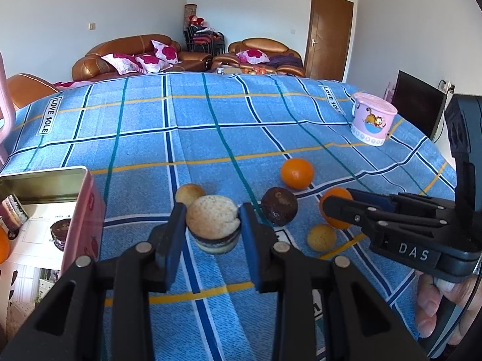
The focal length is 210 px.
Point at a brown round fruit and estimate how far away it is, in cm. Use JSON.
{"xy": [187, 193], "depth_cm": 18.3}
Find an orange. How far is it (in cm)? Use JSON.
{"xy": [297, 171], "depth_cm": 21.1}
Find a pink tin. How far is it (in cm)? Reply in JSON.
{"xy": [373, 114], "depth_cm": 29.4}
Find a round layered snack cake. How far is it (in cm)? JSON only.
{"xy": [213, 223], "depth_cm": 10.9}
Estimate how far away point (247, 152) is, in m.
0.275
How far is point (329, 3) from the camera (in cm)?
266.3
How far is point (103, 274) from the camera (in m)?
0.063
